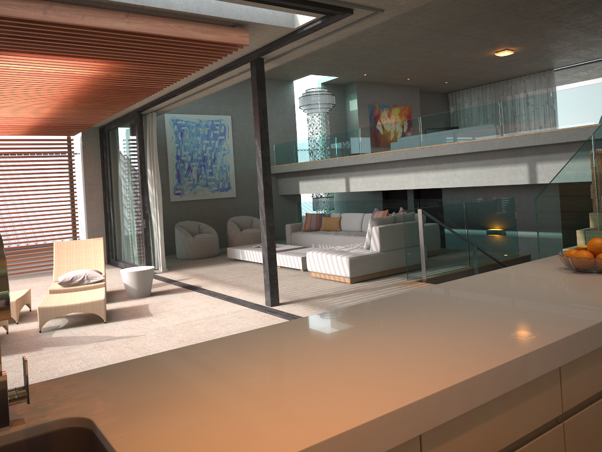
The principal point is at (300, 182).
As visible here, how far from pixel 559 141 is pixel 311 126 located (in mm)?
7793

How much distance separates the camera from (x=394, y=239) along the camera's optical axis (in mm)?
7637

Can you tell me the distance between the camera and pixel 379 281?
7242 millimetres

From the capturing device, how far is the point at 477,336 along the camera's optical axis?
5.24ft

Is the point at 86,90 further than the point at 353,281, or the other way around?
the point at 353,281

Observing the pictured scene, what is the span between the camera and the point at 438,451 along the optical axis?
48.3 inches

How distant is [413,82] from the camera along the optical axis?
15622 mm

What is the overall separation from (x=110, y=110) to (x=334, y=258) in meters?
4.15

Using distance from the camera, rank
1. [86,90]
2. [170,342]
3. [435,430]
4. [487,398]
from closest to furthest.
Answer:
1. [435,430]
2. [487,398]
3. [170,342]
4. [86,90]

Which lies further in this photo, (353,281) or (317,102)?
(317,102)

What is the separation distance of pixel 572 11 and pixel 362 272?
6524mm

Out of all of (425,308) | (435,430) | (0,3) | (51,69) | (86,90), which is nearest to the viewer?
(435,430)

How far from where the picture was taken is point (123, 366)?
152 centimetres

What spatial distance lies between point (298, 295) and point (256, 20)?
3498 millimetres

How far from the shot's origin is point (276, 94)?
45.8 feet

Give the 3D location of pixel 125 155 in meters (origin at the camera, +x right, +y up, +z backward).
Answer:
(-3.35, 0.52, -9.91)

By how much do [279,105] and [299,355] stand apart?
12.8 meters

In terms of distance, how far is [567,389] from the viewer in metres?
1.57

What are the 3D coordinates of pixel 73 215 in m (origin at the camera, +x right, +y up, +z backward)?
(-4.81, -0.70, -10.96)

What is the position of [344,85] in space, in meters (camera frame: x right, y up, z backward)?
(1.30, 2.88, -15.37)

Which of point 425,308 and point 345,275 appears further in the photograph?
point 345,275

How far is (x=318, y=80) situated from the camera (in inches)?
589

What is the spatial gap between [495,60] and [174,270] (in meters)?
9.57
